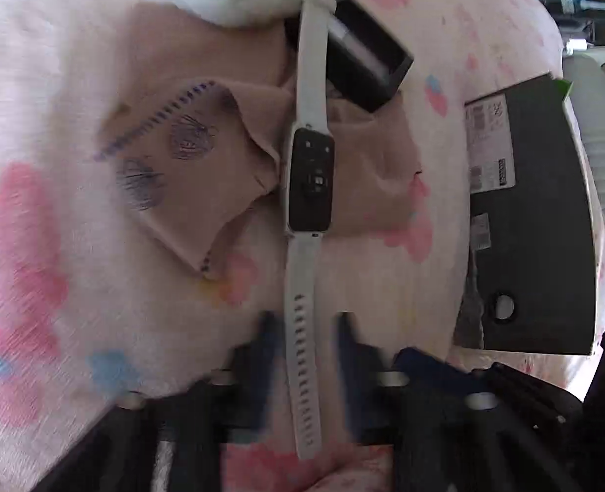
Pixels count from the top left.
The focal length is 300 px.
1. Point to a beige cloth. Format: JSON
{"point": [207, 159]}
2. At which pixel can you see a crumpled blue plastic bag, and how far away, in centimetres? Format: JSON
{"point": null, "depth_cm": null}
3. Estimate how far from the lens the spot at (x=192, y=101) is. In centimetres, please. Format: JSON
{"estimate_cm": 8.4}
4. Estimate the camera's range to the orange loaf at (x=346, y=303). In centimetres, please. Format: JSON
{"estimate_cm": null}
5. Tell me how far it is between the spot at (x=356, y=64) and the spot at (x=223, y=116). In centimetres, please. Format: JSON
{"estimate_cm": 7.4}
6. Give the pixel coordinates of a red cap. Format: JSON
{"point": null}
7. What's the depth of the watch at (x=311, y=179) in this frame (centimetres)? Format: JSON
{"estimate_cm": 10.8}
